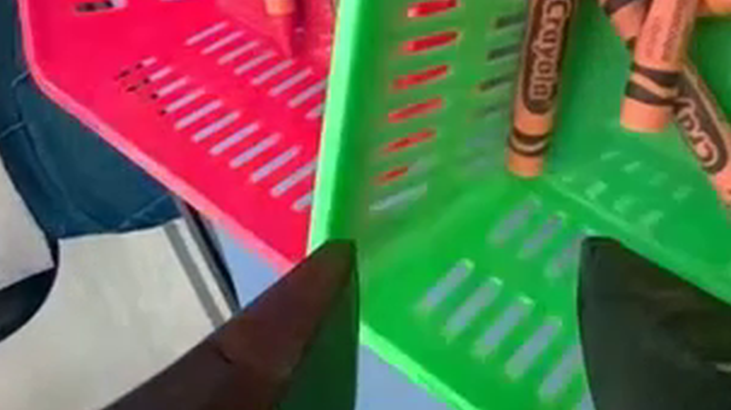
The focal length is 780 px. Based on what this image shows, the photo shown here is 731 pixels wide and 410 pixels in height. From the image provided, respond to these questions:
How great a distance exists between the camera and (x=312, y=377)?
6.7 centimetres

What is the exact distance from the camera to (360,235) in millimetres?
151

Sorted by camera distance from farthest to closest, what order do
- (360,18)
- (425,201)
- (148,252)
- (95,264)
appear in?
(95,264) > (148,252) > (425,201) > (360,18)

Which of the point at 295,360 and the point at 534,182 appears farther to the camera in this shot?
the point at 534,182

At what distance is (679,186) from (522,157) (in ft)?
0.108

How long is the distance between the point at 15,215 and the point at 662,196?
0.577 meters

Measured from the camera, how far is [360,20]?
0.394ft

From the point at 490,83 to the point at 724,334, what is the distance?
0.089m

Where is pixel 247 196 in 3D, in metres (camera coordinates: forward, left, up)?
(0.180, 0.026, 0.002)

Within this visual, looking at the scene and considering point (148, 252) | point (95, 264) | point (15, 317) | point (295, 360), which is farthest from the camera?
point (95, 264)

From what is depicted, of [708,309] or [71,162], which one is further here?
[71,162]

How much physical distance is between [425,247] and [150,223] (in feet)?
1.768

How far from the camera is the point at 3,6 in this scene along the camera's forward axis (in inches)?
22.64

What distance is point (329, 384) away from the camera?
0.226 feet

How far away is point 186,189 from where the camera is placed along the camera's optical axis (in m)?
0.184

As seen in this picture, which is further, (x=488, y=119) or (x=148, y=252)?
(x=148, y=252)

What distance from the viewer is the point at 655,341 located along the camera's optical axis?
0.260 feet

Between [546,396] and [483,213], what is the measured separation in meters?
0.044

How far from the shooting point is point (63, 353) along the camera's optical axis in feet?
8.238

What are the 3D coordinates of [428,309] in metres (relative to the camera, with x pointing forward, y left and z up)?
(0.154, -0.012, -0.020)

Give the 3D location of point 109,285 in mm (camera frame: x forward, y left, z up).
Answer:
(2184, 689, -214)

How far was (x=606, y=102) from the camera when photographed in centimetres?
15.8

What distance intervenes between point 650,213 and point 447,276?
0.147ft
